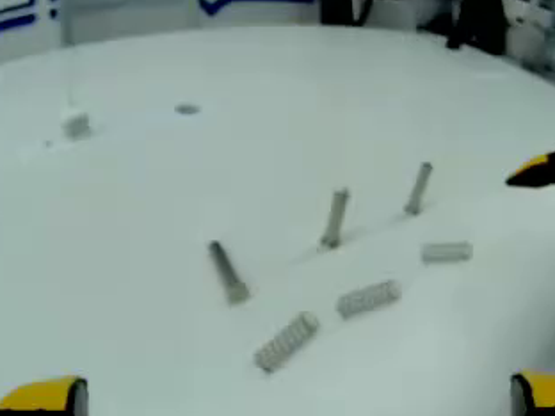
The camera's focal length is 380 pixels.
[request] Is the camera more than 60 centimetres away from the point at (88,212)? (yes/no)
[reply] no
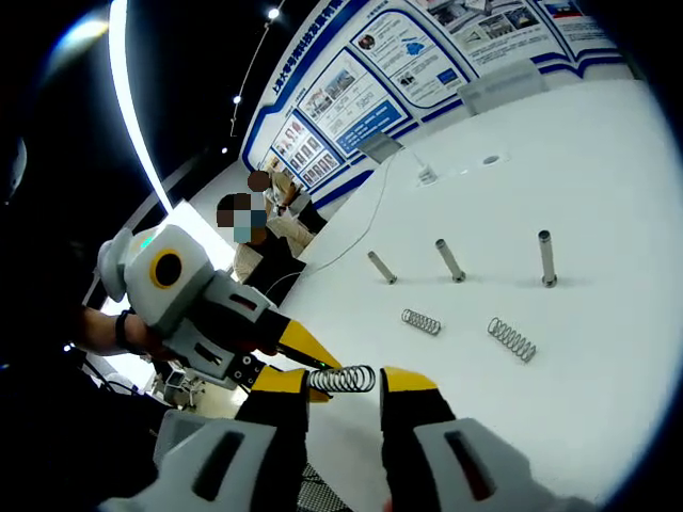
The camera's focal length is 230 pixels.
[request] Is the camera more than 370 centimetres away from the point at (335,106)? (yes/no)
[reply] no
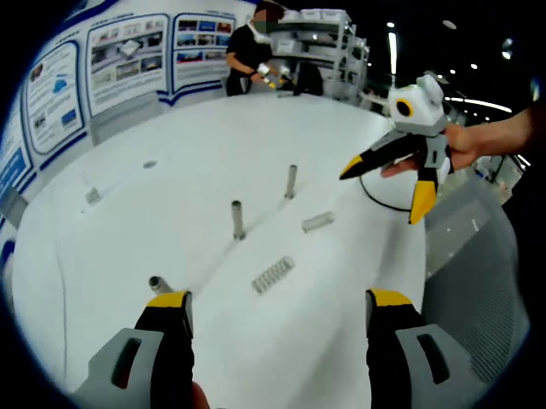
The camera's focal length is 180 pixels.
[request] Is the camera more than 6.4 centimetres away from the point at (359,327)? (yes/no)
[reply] yes
